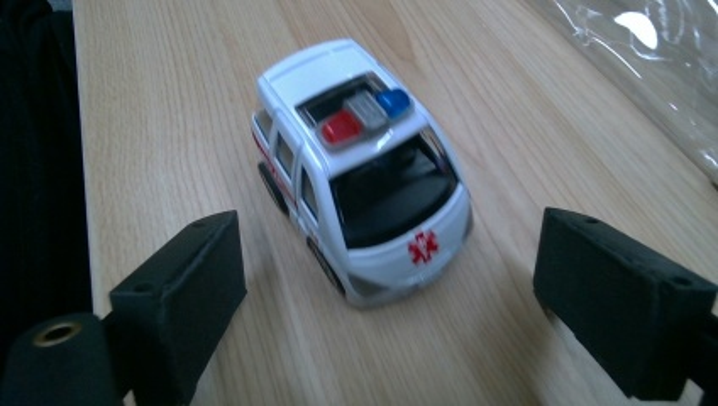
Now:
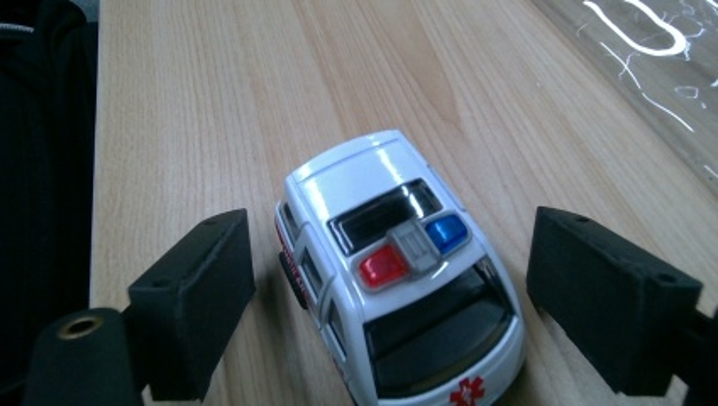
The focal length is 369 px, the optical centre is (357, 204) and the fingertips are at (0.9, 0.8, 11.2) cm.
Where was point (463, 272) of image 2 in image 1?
[410, 138]
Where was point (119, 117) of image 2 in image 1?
[100, 73]
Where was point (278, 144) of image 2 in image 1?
[252, 86]
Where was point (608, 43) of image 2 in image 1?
out of view
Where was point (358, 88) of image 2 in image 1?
[322, 37]
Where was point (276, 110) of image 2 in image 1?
[249, 60]
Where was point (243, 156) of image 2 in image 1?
[220, 99]
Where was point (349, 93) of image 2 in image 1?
[314, 41]
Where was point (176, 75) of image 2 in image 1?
[152, 35]
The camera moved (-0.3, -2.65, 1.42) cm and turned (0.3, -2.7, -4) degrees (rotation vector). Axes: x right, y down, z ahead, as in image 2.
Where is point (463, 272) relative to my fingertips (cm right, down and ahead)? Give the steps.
Match in image 1: (410, 138)
Lens distortion: small
With the camera's turn undone = (410, 138) rotated by (-0.3, 2.7, 4) degrees = (432, 144)
Disparity in y = 144 - 272 = -128 px
Pixels from centre = 144 - 204 = -60 px
Depth = (focal length × move down - pixels from centre × move ahead) / disparity = (369 × (-2.65) - (-60) × 1.42) / (-128) = (-977.85 - (-85.2)) / (-128) = -892.65 / (-128) = 7.0 cm
Right of the camera = (x - centre x) × depth / focal length = (463 - 357) × 7.0 / 369 = 2.0 cm
Down from the camera = (y - centre y) × depth / focal length = (272 - 204) × 7.0 / 369 = 1.3 cm
From the fingertips = (right, down, depth) - fingertips = (2.0, 1.3, 7.0) - (0.9, 0.8, 11.2) = (1.1, 0.5, -4.2) cm
Between the fingers? maybe
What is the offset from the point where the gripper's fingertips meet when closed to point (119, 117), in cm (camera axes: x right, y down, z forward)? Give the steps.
Match in image 1: (100, 73)
Lens distortion: small
With the camera's turn undone = (100, 73) rotated by (-0.3, 2.7, 4) degrees = (135, 63)
Disparity in y = 63 - 117 = -54 px
Pixels from centre = 63 - 204 = -141 px
Depth = (focal length × move down - pixels from centre × move ahead) / disparity = (369 × (-2.65) - (-141) × 1.42) / (-54) = (-977.85 - (-200.22)) / (-54) = -777.63 / (-54) = 14.4 cm
Right of the camera = (x - centre x) × depth / focal length = (119 - 357) × 14.4 / 369 = -9.3 cm
Down from the camera = (y - centre y) × depth / focal length = (117 - 204) × 14.4 / 369 = -3.4 cm
From the fingertips = (right, down, depth) - fingertips = (-9.3, -3.4, 14.4) - (0.9, 0.8, 11.2) = (-10.2, -4.2, 3.2) cm
Between the fingers? no
